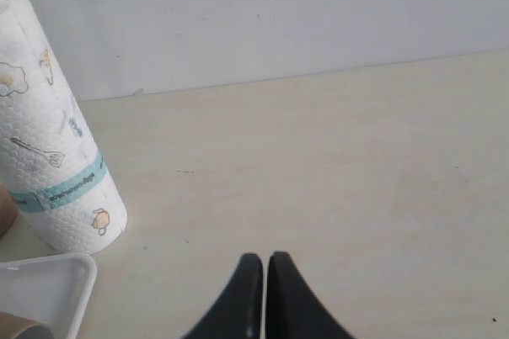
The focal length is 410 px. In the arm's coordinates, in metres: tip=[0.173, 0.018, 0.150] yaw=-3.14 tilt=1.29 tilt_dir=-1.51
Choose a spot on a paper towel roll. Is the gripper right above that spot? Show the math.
Paper towel roll: at (50, 155)
Where the gripper would land: below the picture
Offset right in the picture: about -0.185 m
Offset up in the picture: about 0.197 m
Picture right, in the arm's axes = (cos(yaw), sin(yaw)) = (cos(-3.14), sin(-3.14)) = (-1.000, -0.002)
Picture up, in the arm's axes = (-sin(yaw), cos(yaw)) = (0.002, -1.000)
Move = offset right * picture right + offset up * picture up = -0.185 * (-1.000, -0.002) + 0.197 * (0.002, -1.000) = (0.185, -0.197) m
New position = tip + move = (0.173, 0.018) + (0.185, -0.197) = (0.358, -0.179) m
Distance to move = sqrt(0.185^2 + (-0.197)^2) = 0.270 m
Lined up (within 0.02 m)? 0.270 >= 0.02, so no
